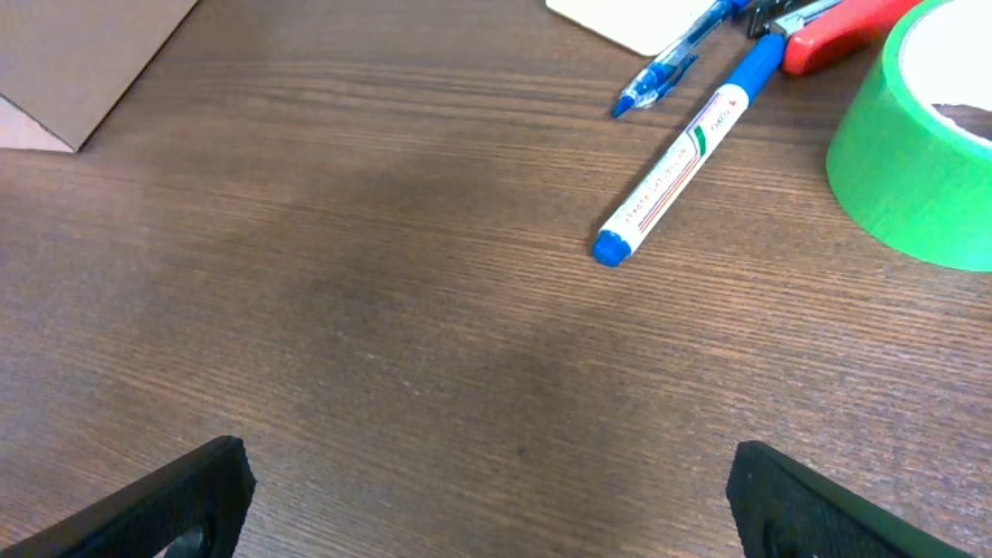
Quick one: is the marker at pixel (625,231) leftward of the tool tip? Return a boolean. False
From the hand camera, give the tape roll at pixel (907,161)'s vertical offset from the gripper centerline. In cm, please. up: 3.8
Looking at the wrist feed, should the fingers be moved up or down to point at the box at pixel (81,45)? up
How much distance separates the camera from the tape roll at pixel (907,161)? In cm, please. Digits only. 16.4
Along the gripper's forward direction, how far do the fingertips have left to the box at pixel (81,45)? In cm, please. Digits only. 26.2
What is the forward (approach-axis) distance from the jaw tips to the marker at pixel (625,231)? In cm, please. Digits only. 11.4
